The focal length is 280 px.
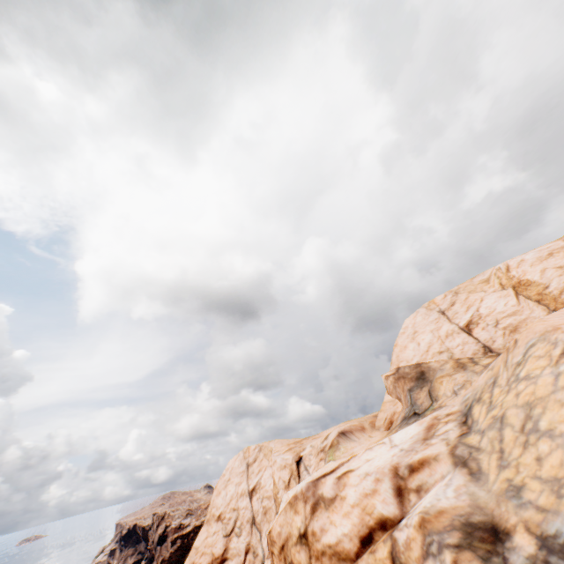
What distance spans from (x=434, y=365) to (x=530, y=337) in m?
21.0

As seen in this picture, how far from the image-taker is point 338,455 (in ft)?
98.9

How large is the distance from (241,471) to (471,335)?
134 feet

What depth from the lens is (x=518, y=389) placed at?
1055 centimetres

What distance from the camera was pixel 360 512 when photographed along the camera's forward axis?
12375 millimetres

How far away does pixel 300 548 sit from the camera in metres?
13.5

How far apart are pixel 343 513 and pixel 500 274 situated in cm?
2894

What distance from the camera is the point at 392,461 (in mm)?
12742

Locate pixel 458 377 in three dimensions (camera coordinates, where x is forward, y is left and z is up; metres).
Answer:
(24.59, -15.41, -8.34)

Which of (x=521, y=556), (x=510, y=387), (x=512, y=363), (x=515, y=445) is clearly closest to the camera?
(x=521, y=556)

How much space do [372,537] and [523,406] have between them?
26.2ft

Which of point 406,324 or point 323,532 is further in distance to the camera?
point 406,324

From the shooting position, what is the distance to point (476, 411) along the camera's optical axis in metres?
12.4

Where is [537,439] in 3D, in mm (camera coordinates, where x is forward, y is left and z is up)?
(8930, -8079, -4981)

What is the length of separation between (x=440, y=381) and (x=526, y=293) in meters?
11.4

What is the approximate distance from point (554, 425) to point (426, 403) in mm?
20742

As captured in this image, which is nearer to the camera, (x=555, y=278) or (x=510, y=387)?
(x=510, y=387)

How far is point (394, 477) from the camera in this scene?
40.1 feet

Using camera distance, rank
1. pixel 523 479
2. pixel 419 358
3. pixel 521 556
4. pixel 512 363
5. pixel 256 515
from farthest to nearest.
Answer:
pixel 256 515 → pixel 419 358 → pixel 512 363 → pixel 523 479 → pixel 521 556

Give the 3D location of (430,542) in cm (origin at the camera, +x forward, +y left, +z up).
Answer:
(914, -481, -844)

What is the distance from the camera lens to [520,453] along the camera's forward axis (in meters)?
9.23

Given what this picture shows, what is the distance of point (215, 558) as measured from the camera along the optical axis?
4009 cm

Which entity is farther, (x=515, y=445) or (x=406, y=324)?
(x=406, y=324)
